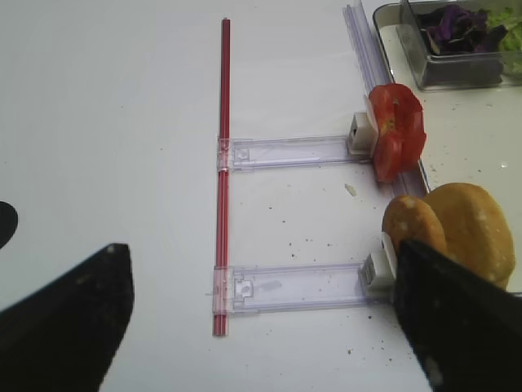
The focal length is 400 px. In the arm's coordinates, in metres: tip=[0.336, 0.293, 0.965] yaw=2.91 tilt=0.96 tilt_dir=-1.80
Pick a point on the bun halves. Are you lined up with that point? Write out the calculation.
Bun halves: at (457, 229)
Spot straight below the gripper: (264, 372)
Error right in the picture: about 0.125 m
Error up in the picture: about 0.070 m
Picture right, in the arm's axes = (cos(yaw), sin(yaw)) = (cos(2.91), sin(2.91)) = (-0.973, 0.230)
Picture up, in the arm's axes = (-sin(yaw), cos(yaw)) = (-0.230, -0.973)
Move = error right * picture right + error up * picture up = 0.125 * (-0.973, 0.230) + 0.070 * (-0.230, -0.973) = (-0.138, -0.039) m
New position = tip + move = (0.336, 0.293) + (-0.138, -0.039) = (0.198, 0.254) m
Length of the move = sqrt((-0.138)^2 + (-0.039)^2) = 0.143 m
Lined up (within 0.02 m)? 0.143 >= 0.02, so no
